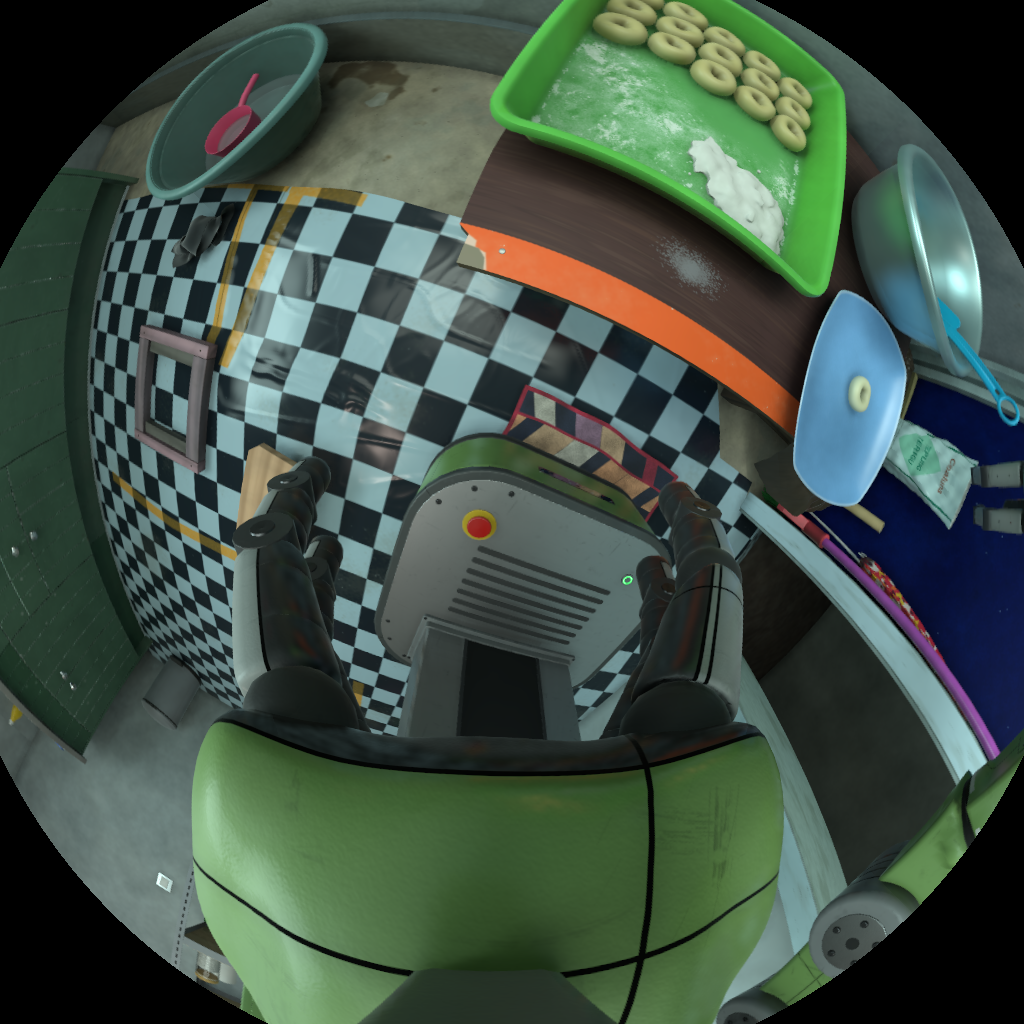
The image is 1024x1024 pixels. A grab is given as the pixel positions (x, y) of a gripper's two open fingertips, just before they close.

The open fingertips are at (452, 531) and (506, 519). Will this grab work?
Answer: Yes

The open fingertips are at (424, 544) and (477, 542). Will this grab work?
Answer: No

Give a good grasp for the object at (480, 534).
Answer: [[459, 525], [500, 526]]

